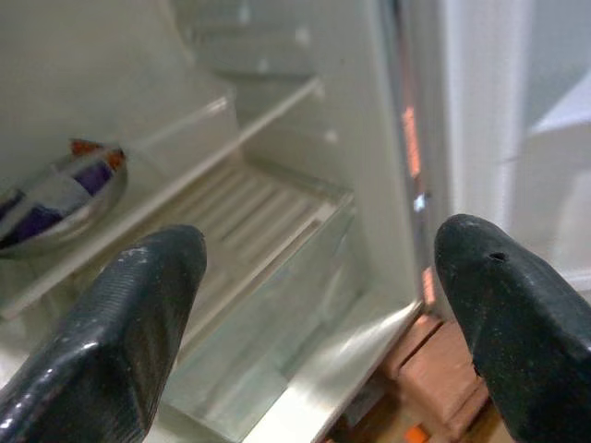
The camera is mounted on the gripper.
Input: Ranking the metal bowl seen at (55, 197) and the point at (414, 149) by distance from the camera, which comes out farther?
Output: The point at (414, 149)
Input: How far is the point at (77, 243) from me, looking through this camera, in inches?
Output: About 13.2 inches
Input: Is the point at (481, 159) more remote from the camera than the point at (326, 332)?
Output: No
